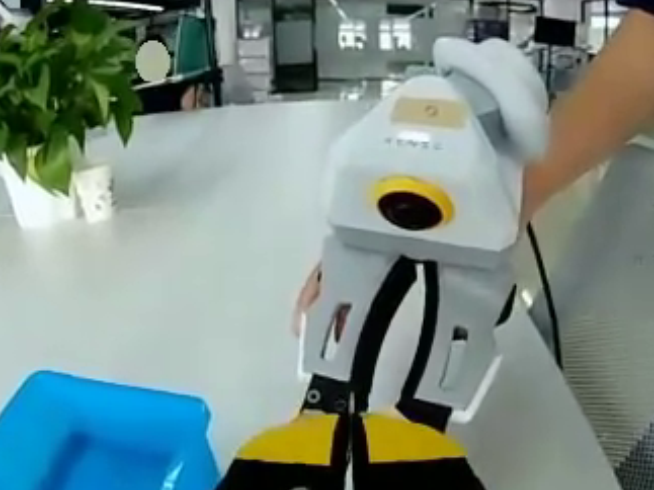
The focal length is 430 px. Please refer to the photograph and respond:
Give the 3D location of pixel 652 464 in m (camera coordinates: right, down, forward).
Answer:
(0.196, 0.139, 0.179)

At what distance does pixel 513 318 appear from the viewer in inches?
12.93

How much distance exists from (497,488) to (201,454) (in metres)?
0.156

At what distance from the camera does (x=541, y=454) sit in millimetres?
206

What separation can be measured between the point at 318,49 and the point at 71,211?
15.944ft

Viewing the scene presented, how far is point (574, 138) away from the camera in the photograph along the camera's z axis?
0.228 m

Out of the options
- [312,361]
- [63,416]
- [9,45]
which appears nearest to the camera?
[312,361]

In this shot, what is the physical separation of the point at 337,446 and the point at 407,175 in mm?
84

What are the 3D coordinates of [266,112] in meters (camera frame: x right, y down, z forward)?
(-0.214, -0.458, 1.428)

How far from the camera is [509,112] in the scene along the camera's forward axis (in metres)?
0.139

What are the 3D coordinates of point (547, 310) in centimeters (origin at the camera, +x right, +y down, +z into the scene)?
(18.2, 5.7, 32.0)

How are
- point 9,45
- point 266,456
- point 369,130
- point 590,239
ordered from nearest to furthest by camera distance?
point 266,456, point 369,130, point 590,239, point 9,45

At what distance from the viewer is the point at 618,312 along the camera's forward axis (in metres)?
0.251

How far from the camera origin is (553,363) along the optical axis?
27.4 cm

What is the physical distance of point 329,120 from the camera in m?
1.222

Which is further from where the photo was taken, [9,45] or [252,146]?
[252,146]

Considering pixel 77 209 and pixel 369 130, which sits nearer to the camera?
pixel 369 130

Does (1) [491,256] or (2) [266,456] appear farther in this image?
(1) [491,256]

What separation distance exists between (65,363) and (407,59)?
5.281 m

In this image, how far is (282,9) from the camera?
4.663m

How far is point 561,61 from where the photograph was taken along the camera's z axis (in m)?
4.482

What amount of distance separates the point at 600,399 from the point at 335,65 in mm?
5210

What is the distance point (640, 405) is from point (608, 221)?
14.5 centimetres
